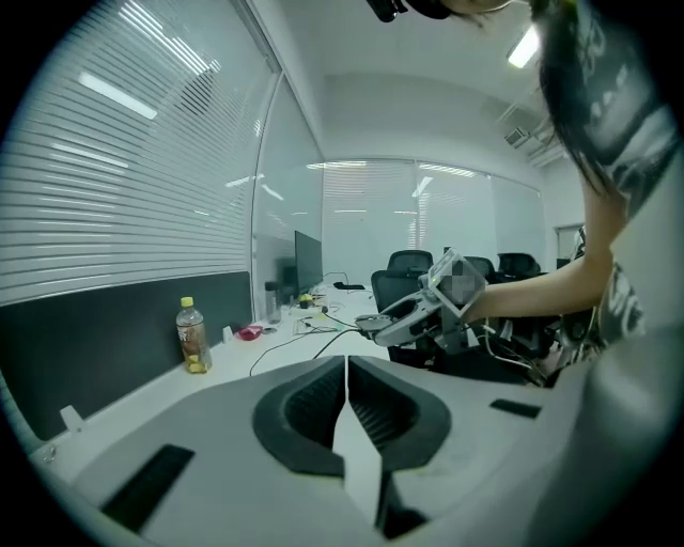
Given the point at (364, 172) and the point at (243, 318), return the one closer to the camera.
(1) the point at (243, 318) (2) the point at (364, 172)
=> 1
Given the point at (305, 377) and the point at (335, 239), return the one closer to the camera.
(1) the point at (305, 377) (2) the point at (335, 239)
=> 1
Given the point at (324, 323) and the point at (401, 240), return the one closer to the camera.
(1) the point at (324, 323) (2) the point at (401, 240)
=> 1
Please report the distance between the lens and the point at (310, 324).
(1) 70.8 centimetres (2) 151.9 centimetres (3) 326.2 centimetres (4) 33.0 centimetres
=> 1
Based on this photo, what's the distance between the point at (401, 240) and the point at (324, 323)?
(1) 148.5 centimetres (2) 252.4 centimetres
=> 1
